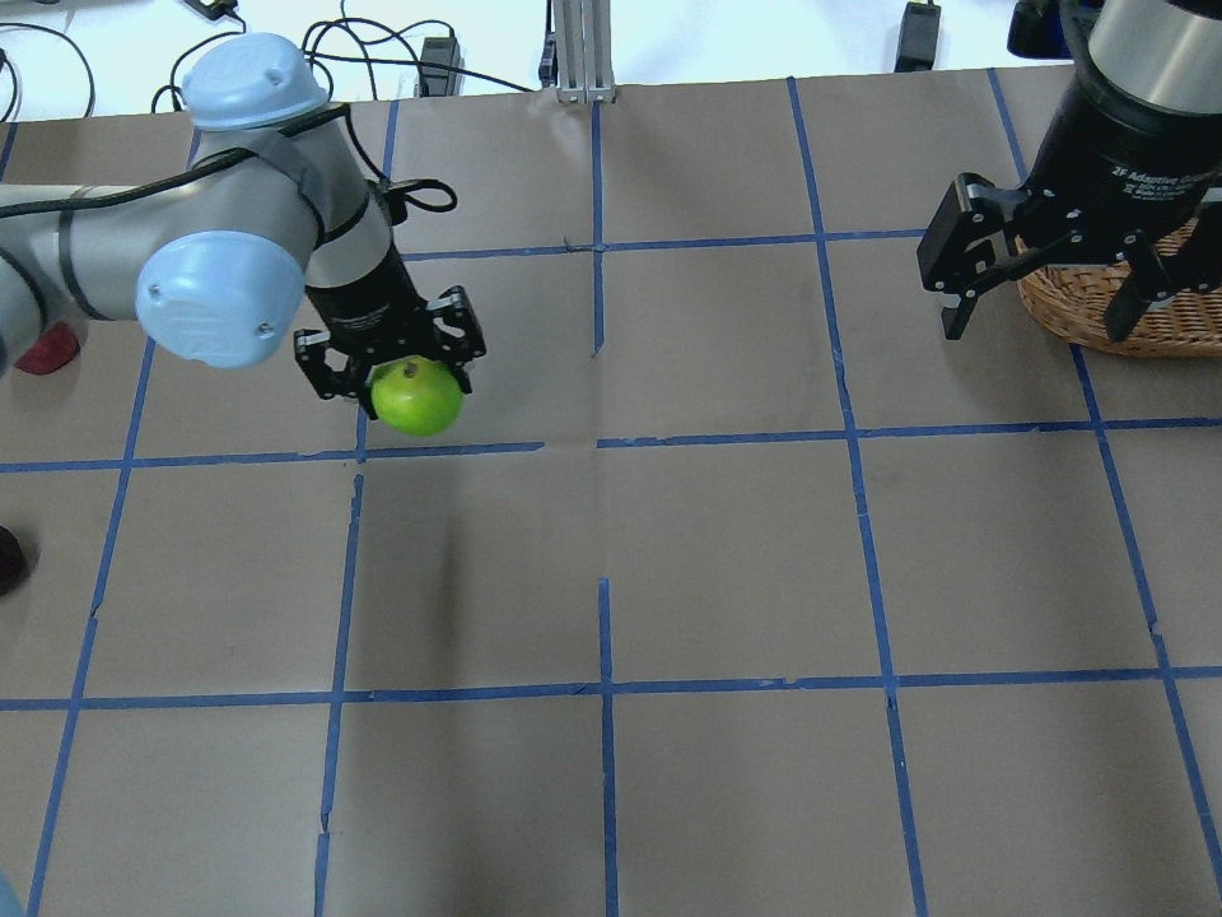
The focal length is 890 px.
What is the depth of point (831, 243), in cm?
96.5
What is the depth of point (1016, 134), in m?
1.015
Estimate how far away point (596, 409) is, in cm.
90.1
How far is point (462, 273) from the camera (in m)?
0.981
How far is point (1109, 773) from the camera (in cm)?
73.8
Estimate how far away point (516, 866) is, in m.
0.729
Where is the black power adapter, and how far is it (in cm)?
(444, 51), 120.5 cm
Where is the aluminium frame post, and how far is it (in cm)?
(583, 28), 97.1 cm
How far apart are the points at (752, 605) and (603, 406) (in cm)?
24.7
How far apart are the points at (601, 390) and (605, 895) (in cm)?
46.4
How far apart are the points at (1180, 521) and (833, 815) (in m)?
0.428
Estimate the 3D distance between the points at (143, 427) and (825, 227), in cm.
75.8
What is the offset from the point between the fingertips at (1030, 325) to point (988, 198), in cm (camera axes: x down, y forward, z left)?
-5.1, -8.3, 6.2
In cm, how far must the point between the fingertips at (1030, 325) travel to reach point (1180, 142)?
16.2
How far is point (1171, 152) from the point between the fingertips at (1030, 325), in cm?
16.3
